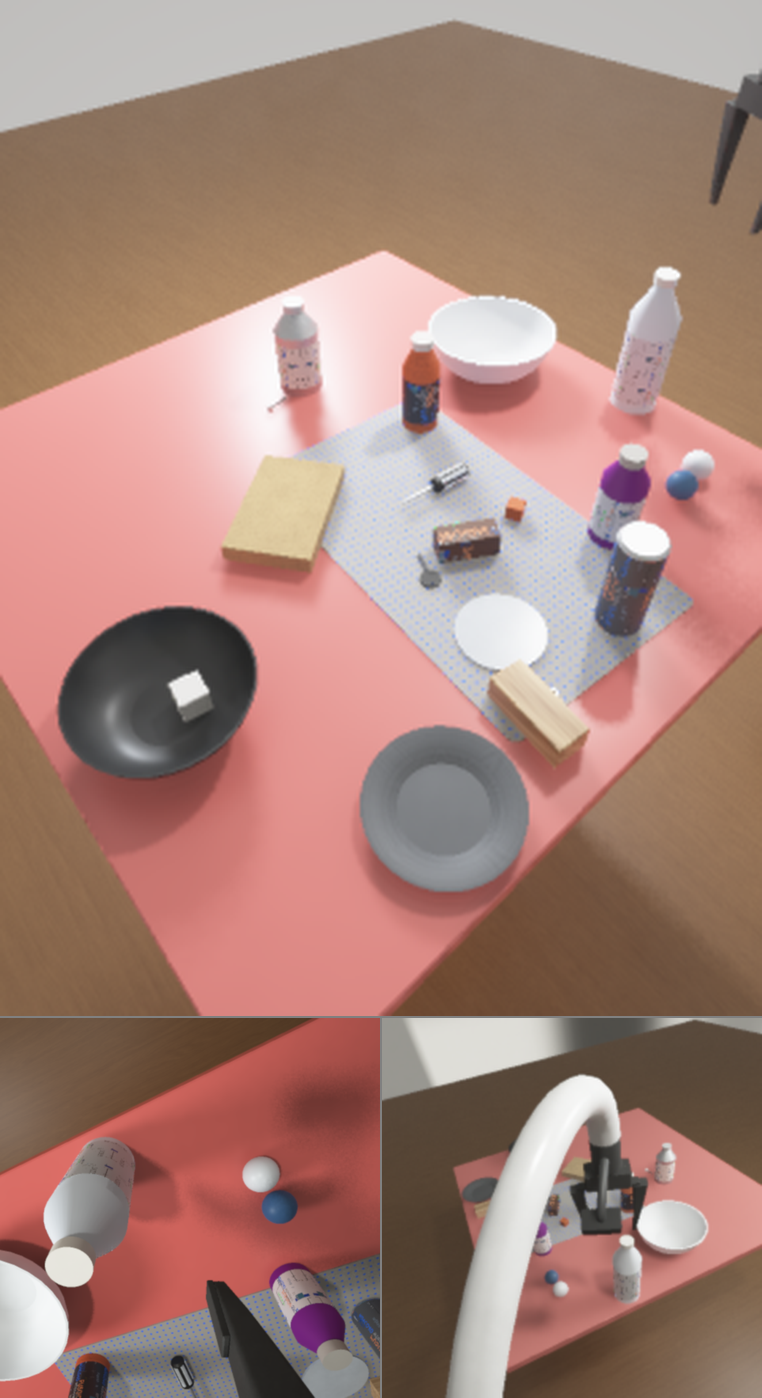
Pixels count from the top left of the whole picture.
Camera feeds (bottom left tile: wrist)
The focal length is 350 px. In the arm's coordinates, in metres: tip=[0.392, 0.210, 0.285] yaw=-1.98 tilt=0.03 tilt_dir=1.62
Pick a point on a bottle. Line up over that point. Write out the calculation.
Bottle: at (88, 1210)
Where the gripper would land: (134, 1125)
Gap right in the image ≈ -0.026 m
Gap up in the image ≈ -0.025 m
Image right, in the arm's axes = (cos(yaw), sin(yaw)) = (cos(-1.98), sin(-1.98)) = (-0.398, -0.917)
Image up, in the arm's axes = (-sin(yaw), cos(yaw)) = (0.917, -0.398)
Move = gap right * image right + gap up * image up = -0.026 * (-0.398, -0.917) + (-0.025) * (0.917, -0.398) = (-0.013, 0.034) m
Target = tip + move = (0.392, 0.210) + (-0.013, 0.034) = (0.379, 0.244) m
Distance to move = sqrt((-0.013)^2 + 0.034^2) = 0.036 m
Lined up before moving (within 0.02 m)? 0.036 >= 0.02, so no
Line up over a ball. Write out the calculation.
Ball: at (260, 1174)
Where the gripper would land: (134, 1125)
Gap right in the image ≈ 0.135 m
Gap up in the image ≈ -0.047 m
Image right, in the arm's axes = (cos(yaw), sin(yaw)) = (cos(-1.98), sin(-1.98)) = (-0.398, -0.917)
Image up, in the arm's axes = (-sin(yaw), cos(yaw)) = (0.917, -0.398)
Move = gap right * image right + gap up * image up = 0.135 * (-0.398, -0.917) + (-0.047) * (0.917, -0.398) = (-0.097, -0.105) m
Target = tip + move = (0.392, 0.210) + (-0.097, -0.105) = (0.295, 0.105) m
Distance to move = sqrt((-0.097)^2 + (-0.105)^2) = 0.143 m
Lined up before moving (within 0.02 m)? 0.143 >= 0.02, so no
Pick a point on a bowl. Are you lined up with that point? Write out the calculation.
Bowl: at (13, 1319)
Where the gripper would land: (134, 1125)
Gap right in the image ≈ -0.182 m
Gap up in the image ≈ -0.270 m
Image right, in the arm's axes = (cos(yaw), sin(yaw)) = (cos(-1.98), sin(-1.98)) = (-0.398, -0.917)
Image up, in the arm's axes = (-sin(yaw), cos(yaw)) = (0.917, -0.398)
Move = gap right * image right + gap up * image up = -0.182 * (-0.398, -0.917) + (-0.270) * (0.917, -0.398) = (-0.175, 0.274) m
Target = tip + move = (0.392, 0.210) + (-0.175, 0.274) = (0.217, 0.484) m
Distance to move = sqrt((-0.175)^2 + 0.274^2) = 0.325 m
Lined up (within 0.02 m)? 0.325 >= 0.02, so no
